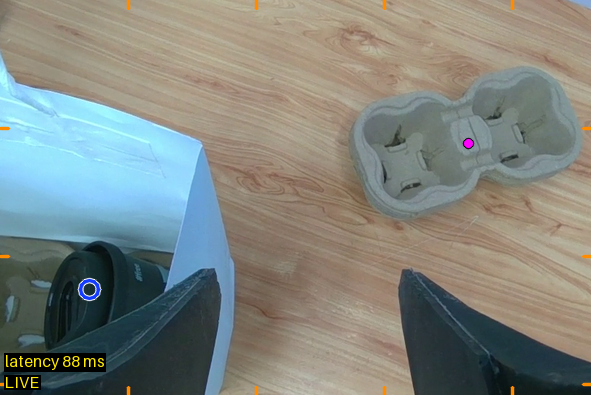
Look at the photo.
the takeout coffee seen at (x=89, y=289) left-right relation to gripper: left
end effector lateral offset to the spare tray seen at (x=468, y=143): 13.8cm to the right
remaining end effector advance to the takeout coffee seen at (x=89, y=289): 6.9cm
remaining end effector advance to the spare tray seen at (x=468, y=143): 23.7cm
